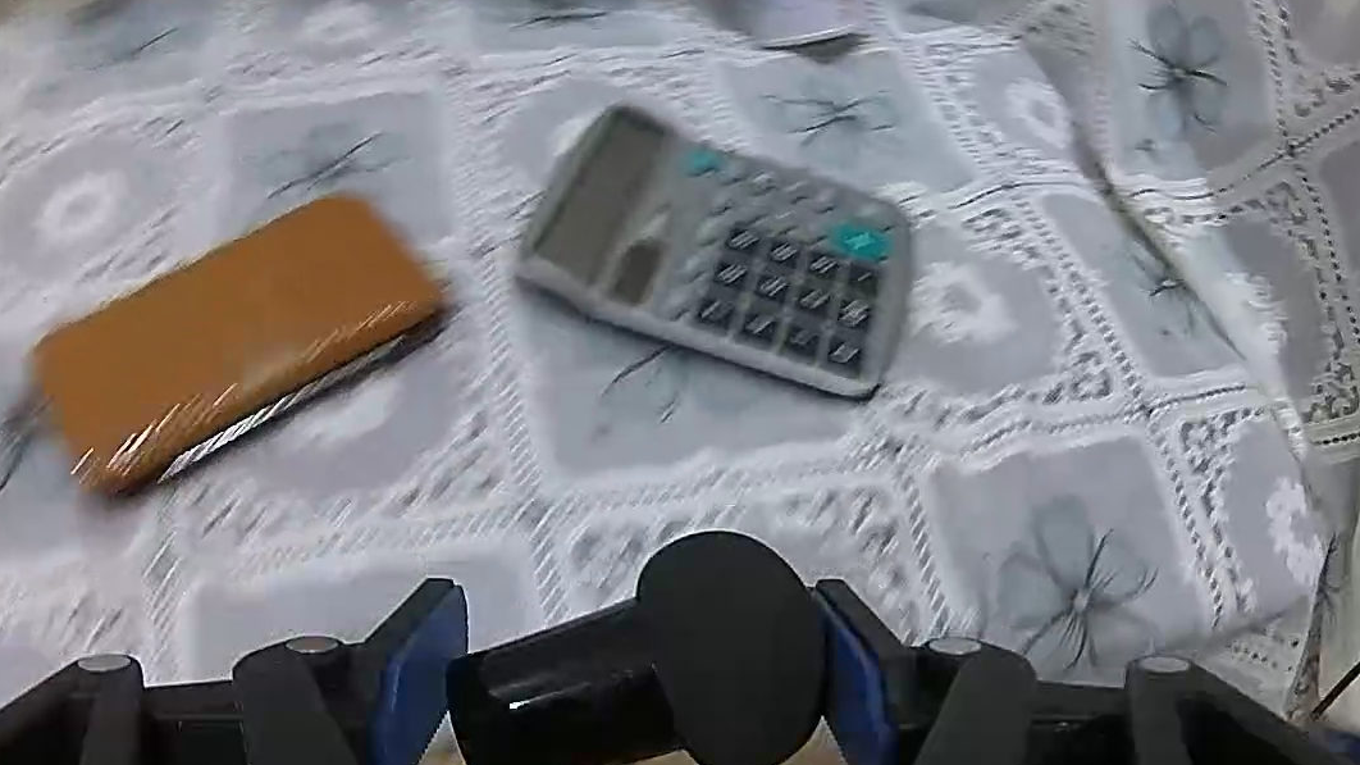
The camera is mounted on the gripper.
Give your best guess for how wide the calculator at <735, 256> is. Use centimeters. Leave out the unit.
14.8
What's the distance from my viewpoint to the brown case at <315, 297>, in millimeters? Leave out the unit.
329
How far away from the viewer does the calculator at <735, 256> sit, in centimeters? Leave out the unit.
36.9
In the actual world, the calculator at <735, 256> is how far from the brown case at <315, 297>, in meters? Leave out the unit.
0.160
